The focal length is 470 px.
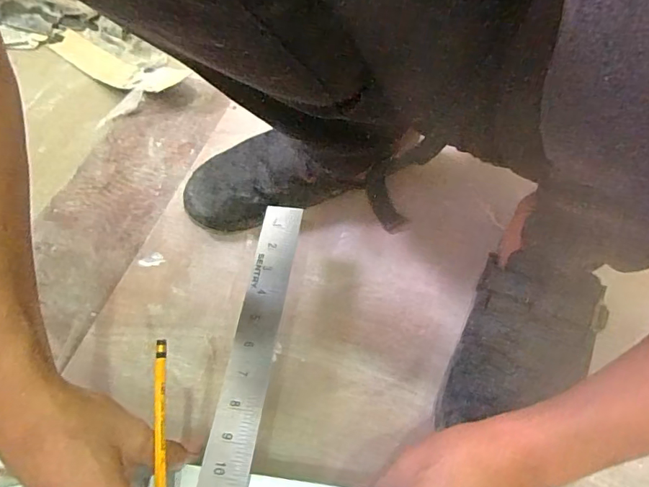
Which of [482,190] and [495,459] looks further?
[482,190]

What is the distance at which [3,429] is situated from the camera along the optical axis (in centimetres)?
27.5

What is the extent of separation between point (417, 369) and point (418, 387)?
1.7 cm

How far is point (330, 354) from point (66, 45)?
31.34 inches

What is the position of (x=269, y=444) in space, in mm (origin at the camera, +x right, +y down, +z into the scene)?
(-47, 174, 397)

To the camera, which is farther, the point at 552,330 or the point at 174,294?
the point at 174,294

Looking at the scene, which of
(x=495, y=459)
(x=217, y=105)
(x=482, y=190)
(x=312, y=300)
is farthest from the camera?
(x=217, y=105)

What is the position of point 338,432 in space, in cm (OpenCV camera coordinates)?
(1.3, 16.6, 40.1)

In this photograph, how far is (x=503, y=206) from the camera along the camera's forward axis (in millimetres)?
528

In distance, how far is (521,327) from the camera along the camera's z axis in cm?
38.8

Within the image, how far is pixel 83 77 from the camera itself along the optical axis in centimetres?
78.4

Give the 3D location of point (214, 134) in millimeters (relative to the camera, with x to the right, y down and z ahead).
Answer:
(-147, -145, 635)

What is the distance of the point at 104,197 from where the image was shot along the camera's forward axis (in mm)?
580

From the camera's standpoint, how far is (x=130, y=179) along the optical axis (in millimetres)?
597

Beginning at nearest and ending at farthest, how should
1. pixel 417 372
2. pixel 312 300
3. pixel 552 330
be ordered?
pixel 552 330 → pixel 417 372 → pixel 312 300

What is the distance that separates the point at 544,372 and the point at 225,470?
0.879 ft

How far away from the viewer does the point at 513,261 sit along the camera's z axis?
0.40 meters

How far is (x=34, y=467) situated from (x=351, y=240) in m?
0.35

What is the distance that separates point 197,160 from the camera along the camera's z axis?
60.7cm

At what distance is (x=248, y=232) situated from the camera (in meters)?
0.53

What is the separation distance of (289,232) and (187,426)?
20.0 centimetres

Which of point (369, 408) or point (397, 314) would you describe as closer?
point (369, 408)

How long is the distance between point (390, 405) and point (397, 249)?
0.572 feet
